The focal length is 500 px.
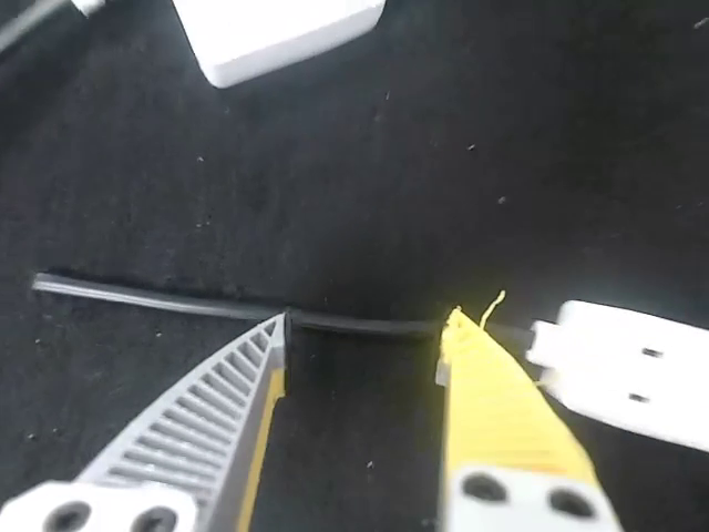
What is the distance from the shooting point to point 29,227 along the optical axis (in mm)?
137

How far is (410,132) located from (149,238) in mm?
79

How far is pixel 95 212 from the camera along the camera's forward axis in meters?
0.138

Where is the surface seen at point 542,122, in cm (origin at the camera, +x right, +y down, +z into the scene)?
(5.8, -3.9, 14.6)

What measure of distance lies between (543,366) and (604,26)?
0.101m

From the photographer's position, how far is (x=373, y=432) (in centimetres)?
14.3

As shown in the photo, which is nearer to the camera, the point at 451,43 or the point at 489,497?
the point at 489,497

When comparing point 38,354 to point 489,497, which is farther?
point 38,354

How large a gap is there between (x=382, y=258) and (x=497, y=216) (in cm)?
3.5

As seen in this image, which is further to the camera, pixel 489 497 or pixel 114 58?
pixel 114 58

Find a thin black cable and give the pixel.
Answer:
(155,300)

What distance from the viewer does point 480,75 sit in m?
0.145

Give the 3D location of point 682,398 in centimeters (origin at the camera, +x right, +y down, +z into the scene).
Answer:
(8.6, 3.5, 12.7)

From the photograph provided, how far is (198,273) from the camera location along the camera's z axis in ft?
0.458

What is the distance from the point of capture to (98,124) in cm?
13.8

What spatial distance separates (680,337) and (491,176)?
0.208 ft

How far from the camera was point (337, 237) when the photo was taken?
5.59 inches

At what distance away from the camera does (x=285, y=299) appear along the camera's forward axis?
0.141 metres
